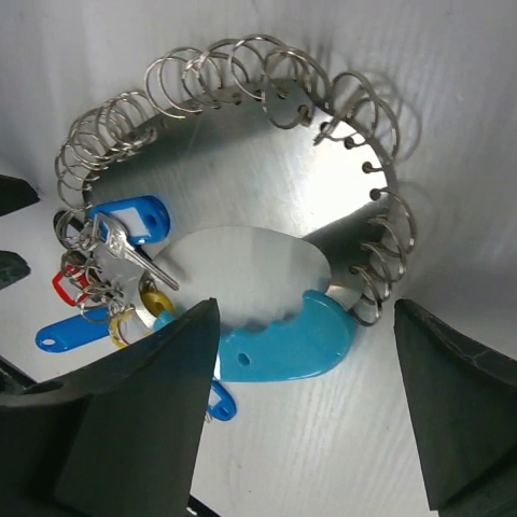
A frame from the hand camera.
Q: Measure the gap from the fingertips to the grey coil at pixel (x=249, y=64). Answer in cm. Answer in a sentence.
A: The distance separating the grey coil at pixel (x=249, y=64) from the fingertips is 8.7 cm.
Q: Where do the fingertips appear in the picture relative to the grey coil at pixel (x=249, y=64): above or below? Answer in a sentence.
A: The fingertips appear below the grey coil at pixel (x=249, y=64) in the picture.
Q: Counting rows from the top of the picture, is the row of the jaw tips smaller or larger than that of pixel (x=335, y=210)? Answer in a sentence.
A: The row number is larger for the jaw tips.
